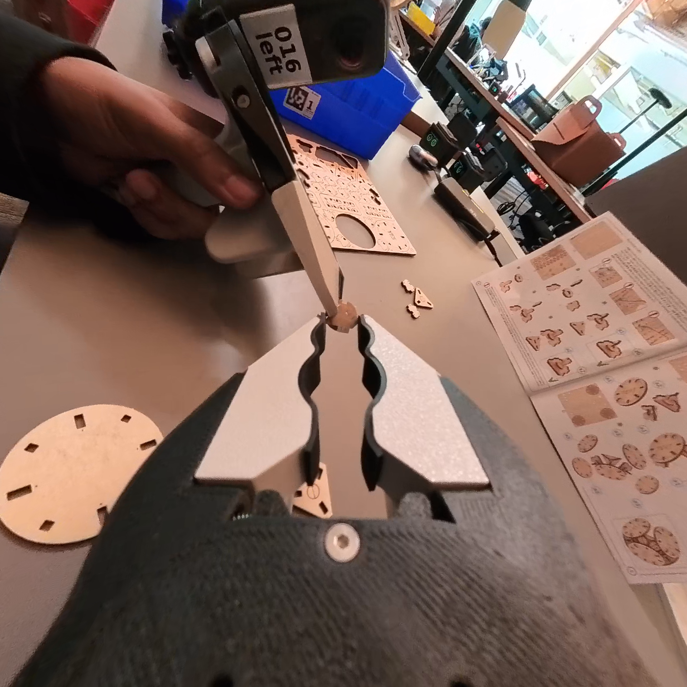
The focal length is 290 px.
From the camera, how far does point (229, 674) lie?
1.47 inches

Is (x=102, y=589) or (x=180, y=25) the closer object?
(x=102, y=589)

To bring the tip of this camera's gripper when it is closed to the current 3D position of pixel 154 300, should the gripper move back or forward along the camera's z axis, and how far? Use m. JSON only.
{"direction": "forward", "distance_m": 0.020}

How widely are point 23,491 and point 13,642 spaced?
4.6 cm

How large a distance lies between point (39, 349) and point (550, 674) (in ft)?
0.646

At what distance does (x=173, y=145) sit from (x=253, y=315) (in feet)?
0.330

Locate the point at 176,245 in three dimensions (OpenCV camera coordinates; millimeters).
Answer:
(-115, -67, 198)

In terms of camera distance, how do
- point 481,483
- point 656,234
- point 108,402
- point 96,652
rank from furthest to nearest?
point 656,234 > point 108,402 > point 481,483 > point 96,652

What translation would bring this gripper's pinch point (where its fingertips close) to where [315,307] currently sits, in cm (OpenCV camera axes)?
(-2.3, -1.6, 8.5)

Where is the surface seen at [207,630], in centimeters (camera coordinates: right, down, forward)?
(-1.9, 4.0, 4.1)

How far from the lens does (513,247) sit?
0.638 metres

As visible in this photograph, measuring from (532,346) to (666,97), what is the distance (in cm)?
627.6

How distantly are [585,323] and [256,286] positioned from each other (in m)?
0.362

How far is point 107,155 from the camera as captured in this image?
0.503 feet

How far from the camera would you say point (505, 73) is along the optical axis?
2232mm

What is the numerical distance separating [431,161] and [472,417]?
0.617 meters

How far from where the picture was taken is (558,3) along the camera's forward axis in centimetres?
436.1

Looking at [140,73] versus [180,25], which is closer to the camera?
[180,25]

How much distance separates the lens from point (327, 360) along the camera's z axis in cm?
21.6

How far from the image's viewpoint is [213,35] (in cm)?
12.6

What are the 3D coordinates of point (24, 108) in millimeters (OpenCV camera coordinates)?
(-146, -107, 132)

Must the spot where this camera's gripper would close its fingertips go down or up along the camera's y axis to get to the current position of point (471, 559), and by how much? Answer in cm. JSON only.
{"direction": "down", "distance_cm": 5.0}

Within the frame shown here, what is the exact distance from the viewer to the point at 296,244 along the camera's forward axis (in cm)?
13.9

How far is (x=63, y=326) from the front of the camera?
0.142 metres

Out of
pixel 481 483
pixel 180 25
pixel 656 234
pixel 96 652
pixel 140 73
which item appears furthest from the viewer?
pixel 656 234

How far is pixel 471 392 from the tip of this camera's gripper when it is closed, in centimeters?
19.9

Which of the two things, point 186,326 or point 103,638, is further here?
point 186,326
